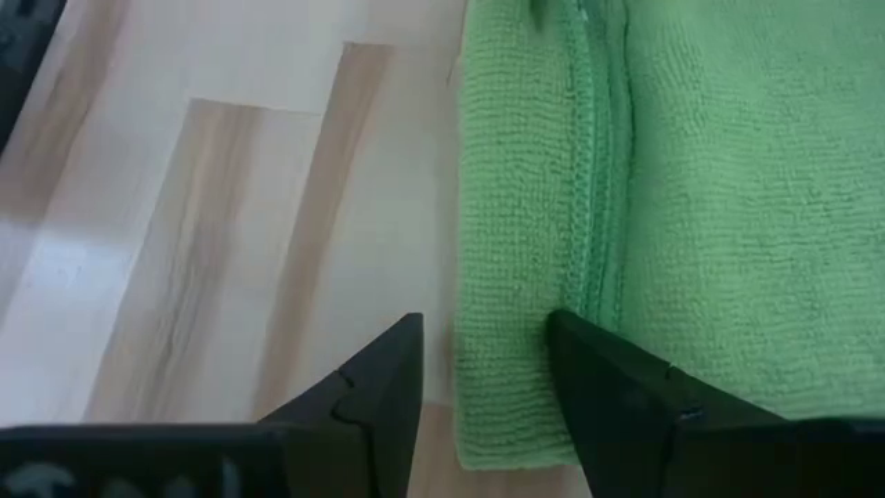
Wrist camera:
Seen from the gripper's frame, the fingertips reach the green cloth at (674, 118) by moving 0.047 metres right, 0.047 metres up and 0.021 metres forward.
